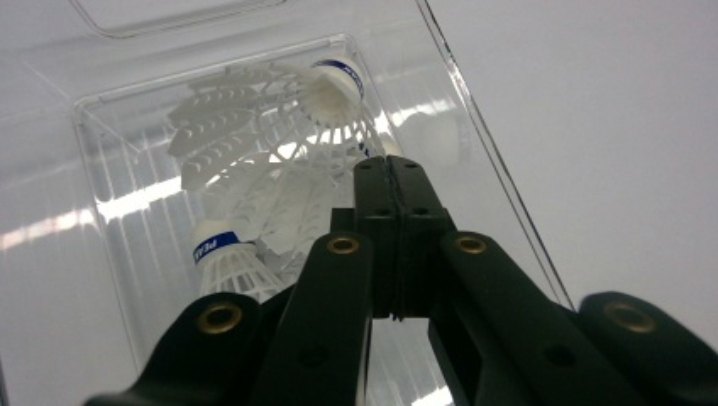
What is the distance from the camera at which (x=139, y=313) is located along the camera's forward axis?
0.166 meters

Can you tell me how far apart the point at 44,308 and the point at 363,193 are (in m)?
0.161

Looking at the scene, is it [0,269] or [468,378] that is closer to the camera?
[468,378]

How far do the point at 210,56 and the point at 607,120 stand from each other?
0.792 feet

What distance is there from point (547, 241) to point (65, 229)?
0.245 metres

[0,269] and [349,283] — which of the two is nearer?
[349,283]

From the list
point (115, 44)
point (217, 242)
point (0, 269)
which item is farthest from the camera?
point (115, 44)

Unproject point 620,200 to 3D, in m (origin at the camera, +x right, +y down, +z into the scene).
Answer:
(0.156, -0.002, 0.217)

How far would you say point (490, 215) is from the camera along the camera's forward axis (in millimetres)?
203

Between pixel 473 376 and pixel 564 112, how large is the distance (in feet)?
0.697

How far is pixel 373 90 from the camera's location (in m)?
0.211

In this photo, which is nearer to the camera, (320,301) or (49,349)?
(320,301)

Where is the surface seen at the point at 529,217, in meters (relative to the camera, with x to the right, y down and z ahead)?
(0.095, 0.008, 0.205)

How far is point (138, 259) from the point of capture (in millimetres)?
171

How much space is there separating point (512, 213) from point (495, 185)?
1.9 centimetres

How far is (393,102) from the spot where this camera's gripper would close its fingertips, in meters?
0.117

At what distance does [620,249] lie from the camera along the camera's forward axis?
20.9 centimetres

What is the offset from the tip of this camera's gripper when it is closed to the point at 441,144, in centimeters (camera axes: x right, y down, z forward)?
(4.2, -2.9, 10.1)

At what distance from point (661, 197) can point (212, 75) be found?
0.272 m

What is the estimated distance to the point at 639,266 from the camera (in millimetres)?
208

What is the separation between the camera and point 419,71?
0.219m

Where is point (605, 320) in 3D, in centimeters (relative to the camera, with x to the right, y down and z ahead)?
(4.1, 1.9, 6.0)

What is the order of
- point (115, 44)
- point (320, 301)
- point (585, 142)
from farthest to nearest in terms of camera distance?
point (585, 142)
point (115, 44)
point (320, 301)

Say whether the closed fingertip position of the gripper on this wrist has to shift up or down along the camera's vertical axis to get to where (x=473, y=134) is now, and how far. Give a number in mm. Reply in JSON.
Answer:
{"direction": "up", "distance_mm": 35}

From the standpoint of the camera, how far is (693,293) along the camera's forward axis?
8.22 inches

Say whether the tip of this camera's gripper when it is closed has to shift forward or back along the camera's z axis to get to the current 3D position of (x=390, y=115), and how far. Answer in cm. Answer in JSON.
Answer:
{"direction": "forward", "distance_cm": 10.1}

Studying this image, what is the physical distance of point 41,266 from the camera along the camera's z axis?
0.165m
